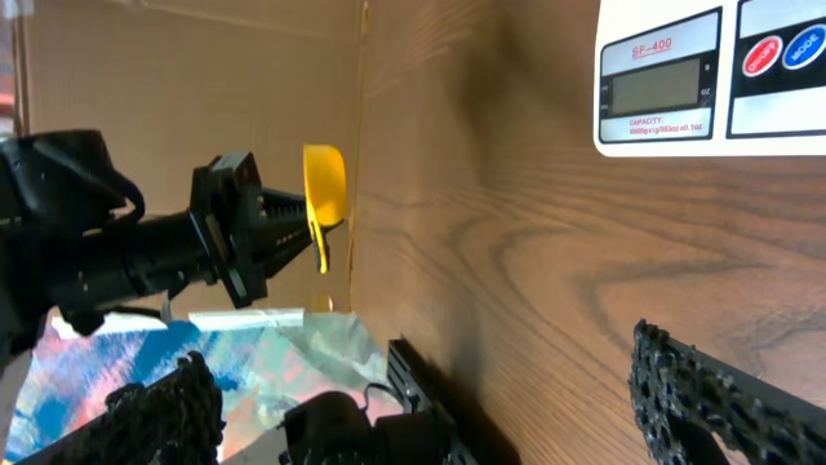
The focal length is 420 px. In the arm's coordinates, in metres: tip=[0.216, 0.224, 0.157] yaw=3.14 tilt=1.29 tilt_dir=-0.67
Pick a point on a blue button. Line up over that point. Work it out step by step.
Blue button: pixel (798, 51)
Going straight down, the gripper lands: right of the image
Error right in the image: about 0.014 m, ignoring height (the point only appears left of the landing spot because of the viewpoint)
Error up in the image: about 0.112 m
Image right, in the arm's axes = (cos(yaw), sin(yaw)) = (cos(3.14), sin(3.14)) = (-1.000, 0.002)
Image up, in the arm's axes = (-sin(yaw), cos(yaw)) = (-0.002, -1.000)
Move = error right * image right + error up * image up = 0.014 * (-1.000, 0.002) + 0.112 * (-0.002, -1.000) = (-0.014, -0.112) m
Goal = tip + move = (0.216, 0.224) + (-0.014, -0.112) = (0.202, 0.112) m
Distance to move = sqrt((-0.014)^2 + (-0.112)^2) = 0.113 m
Already lined up (within 0.02 m)? 0.113 >= 0.02, so no
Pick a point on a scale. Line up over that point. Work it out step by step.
Scale: pixel (710, 70)
Going straight down, the gripper lands: right of the image
Error right in the image: about -0.016 m
Error up in the image: about 0.123 m
Image right, in the arm's axes = (cos(yaw), sin(yaw)) = (cos(3.14), sin(3.14)) = (-1.000, 0.002)
Image up, in the arm's axes = (-sin(yaw), cos(yaw)) = (-0.002, -1.000)
Move = error right * image right + error up * image up = -0.016 * (-1.000, 0.002) + 0.123 * (-0.002, -1.000) = (0.016, -0.123) m
Goal = tip + move = (0.216, 0.224) + (0.016, -0.123) = (0.232, 0.101) m
Distance to move = sqrt(0.016^2 + (-0.123)^2) = 0.124 m
Already lined up (within 0.02 m)? 0.124 >= 0.02, so no
